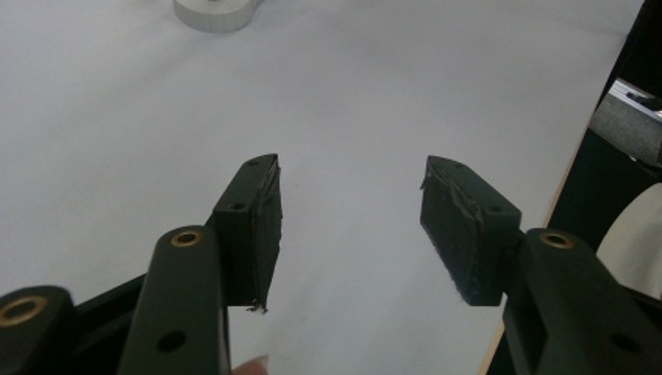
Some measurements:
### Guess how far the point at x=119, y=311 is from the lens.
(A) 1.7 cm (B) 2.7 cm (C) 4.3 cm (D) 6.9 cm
D

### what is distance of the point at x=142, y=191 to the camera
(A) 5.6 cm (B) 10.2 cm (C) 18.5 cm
C

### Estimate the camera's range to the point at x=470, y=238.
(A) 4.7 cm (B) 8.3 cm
B

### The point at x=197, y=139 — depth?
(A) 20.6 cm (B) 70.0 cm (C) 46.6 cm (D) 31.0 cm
A

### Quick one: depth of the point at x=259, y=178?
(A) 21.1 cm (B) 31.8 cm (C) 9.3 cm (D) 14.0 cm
C

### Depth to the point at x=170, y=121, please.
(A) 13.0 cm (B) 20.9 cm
B

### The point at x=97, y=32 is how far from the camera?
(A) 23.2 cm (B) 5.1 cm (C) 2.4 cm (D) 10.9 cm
A

